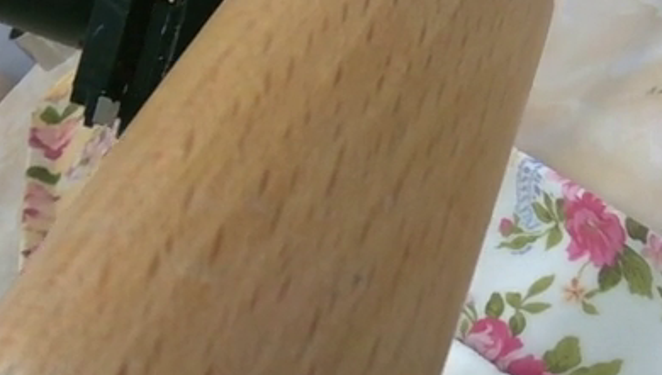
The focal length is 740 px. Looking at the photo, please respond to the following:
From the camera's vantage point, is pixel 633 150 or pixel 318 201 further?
pixel 633 150

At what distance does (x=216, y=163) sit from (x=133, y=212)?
1.1 centimetres

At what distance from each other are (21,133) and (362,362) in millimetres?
552

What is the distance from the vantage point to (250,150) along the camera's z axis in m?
0.09

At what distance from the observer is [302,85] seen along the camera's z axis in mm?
93

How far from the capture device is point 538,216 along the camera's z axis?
0.756 ft

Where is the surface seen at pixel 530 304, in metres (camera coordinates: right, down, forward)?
(0.058, 0.034, 0.211)

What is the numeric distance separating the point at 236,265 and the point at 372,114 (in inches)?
1.12

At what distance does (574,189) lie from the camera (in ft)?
0.71

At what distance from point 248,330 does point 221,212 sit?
0.01 metres

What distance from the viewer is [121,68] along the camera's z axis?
23.9 cm

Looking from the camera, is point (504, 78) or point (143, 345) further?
point (504, 78)

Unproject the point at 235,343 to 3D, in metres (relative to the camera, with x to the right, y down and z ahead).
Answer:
(-0.010, 0.016, 0.072)

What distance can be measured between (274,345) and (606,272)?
155mm

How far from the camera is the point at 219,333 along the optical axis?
0.237 feet

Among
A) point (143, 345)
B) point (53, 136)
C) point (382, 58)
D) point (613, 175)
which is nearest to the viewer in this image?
point (143, 345)

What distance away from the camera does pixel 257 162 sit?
0.09 m

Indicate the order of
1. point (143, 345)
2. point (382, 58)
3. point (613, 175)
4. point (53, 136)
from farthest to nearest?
point (53, 136) > point (613, 175) > point (382, 58) > point (143, 345)

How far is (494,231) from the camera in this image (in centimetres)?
23.6

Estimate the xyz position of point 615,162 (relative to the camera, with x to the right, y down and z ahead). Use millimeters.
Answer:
(88, -8, 230)

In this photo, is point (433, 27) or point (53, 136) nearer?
point (433, 27)

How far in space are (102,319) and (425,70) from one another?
0.180 feet

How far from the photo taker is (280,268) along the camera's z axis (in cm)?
7.8
